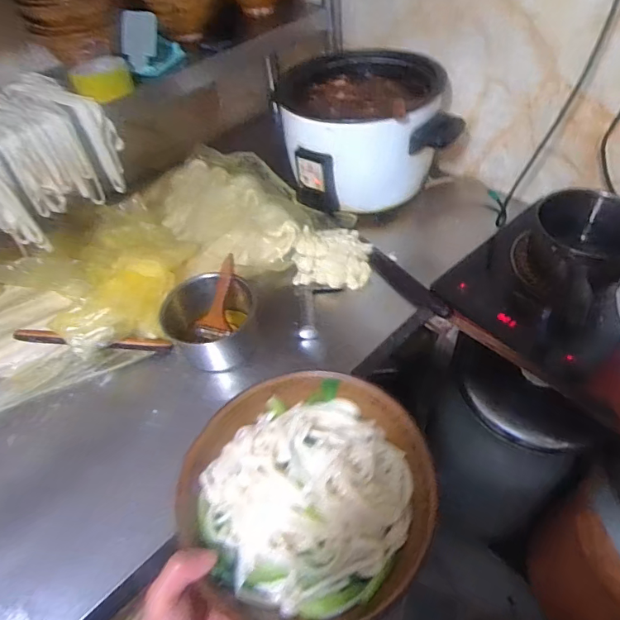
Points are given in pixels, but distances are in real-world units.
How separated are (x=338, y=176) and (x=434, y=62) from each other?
0.991ft

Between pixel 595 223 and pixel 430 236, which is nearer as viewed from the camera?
pixel 595 223

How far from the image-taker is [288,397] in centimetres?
44.9

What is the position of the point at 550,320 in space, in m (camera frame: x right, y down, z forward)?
(0.416, 0.018, 0.799)

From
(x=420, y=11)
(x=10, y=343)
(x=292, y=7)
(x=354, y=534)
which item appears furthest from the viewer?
(x=292, y=7)

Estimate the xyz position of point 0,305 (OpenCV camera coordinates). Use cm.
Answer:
(-52.7, -0.8, 79.9)

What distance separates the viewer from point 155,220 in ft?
3.057

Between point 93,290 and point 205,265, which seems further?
point 205,265

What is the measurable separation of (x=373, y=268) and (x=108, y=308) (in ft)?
1.483

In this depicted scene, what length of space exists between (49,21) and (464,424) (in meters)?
1.160

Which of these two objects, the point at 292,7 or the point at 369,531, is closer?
the point at 369,531

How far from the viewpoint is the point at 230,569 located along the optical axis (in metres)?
0.365

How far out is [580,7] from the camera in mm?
697

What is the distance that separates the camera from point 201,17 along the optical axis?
91.9 centimetres

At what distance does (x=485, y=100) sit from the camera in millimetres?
886

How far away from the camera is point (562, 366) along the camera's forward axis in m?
0.789

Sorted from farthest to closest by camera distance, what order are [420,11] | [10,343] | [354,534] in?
[420,11] > [10,343] > [354,534]

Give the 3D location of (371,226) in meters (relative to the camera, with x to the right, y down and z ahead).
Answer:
(0.128, -0.174, 0.965)

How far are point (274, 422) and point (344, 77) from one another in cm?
79.4

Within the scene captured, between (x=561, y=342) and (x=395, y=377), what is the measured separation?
0.438 metres

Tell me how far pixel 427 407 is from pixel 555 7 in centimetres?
86.3

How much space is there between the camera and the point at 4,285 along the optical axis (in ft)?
2.589

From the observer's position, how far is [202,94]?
108.0 cm
